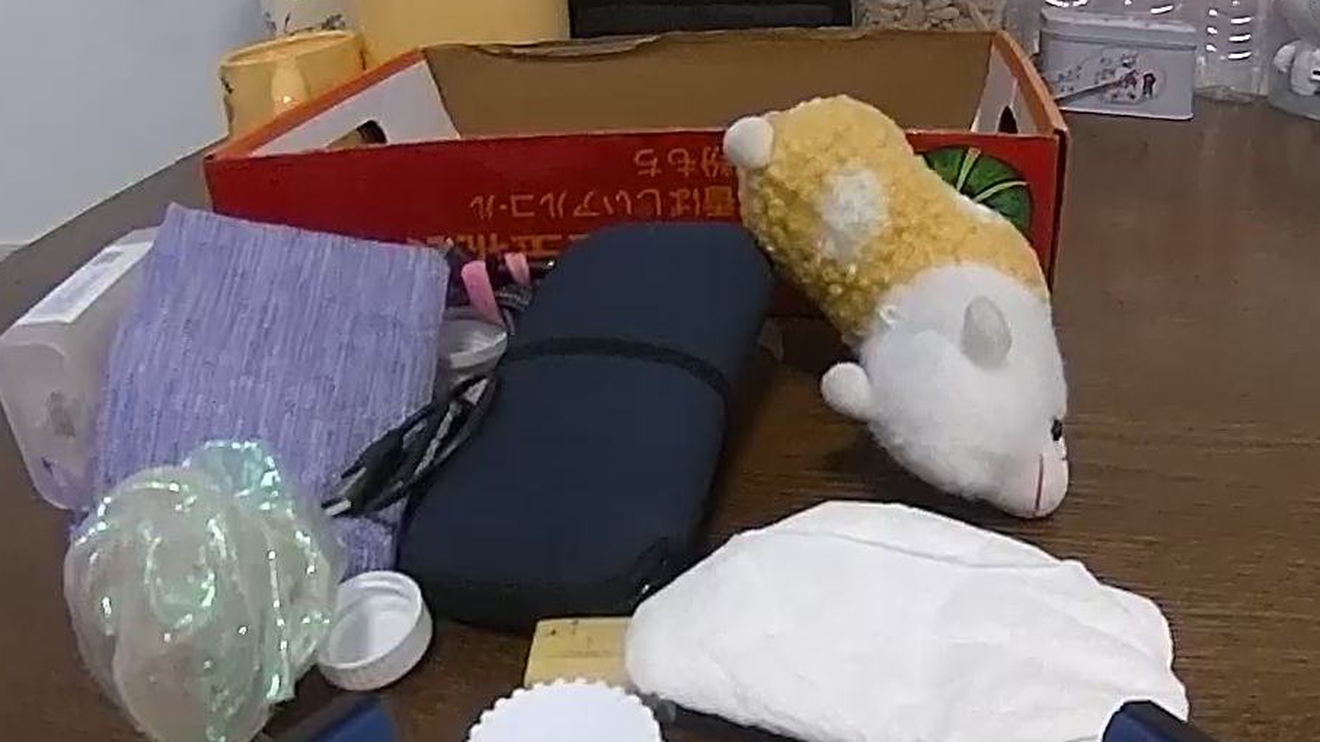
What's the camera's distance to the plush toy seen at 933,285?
The depth is 28 centimetres.
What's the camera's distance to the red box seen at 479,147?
The depth is 37 centimetres.
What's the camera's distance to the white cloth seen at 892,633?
The depth is 22 centimetres.
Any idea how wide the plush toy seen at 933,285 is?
I'd say 6 centimetres.
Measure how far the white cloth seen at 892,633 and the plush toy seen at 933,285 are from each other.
roughly 10 centimetres
